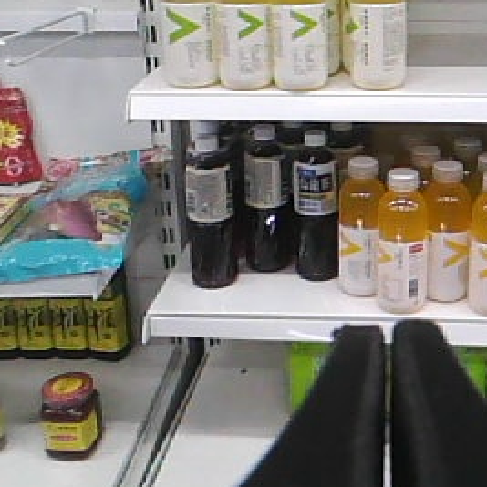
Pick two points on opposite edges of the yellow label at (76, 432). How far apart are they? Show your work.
Real size ~ 7.1 cm
Edges: (47, 440), (98, 428)
Size in pixels = sqrt((98 - 47)**2 + (440 - 428)**2) = 52 px
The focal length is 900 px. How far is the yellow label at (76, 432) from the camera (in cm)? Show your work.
Depth = focal length * real size / size in pixels = 900 * 7.1 / 52 = 122.9 cm
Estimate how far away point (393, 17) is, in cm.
103.5
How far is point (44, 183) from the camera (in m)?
1.39
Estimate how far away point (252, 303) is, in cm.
120.6
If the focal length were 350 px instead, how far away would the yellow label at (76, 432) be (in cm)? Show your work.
Depth = focal length * real size / size in pixels = 350 * 7.1 / 52 = 47.8 cm
